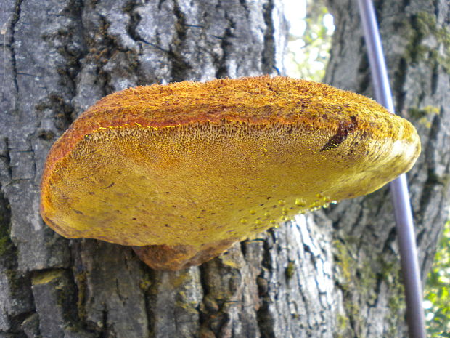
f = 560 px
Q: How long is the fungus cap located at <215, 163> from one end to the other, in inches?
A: It measures roughly 7.5 inches.
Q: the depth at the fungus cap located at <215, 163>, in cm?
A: I'd estimate 27.6 centimeters.
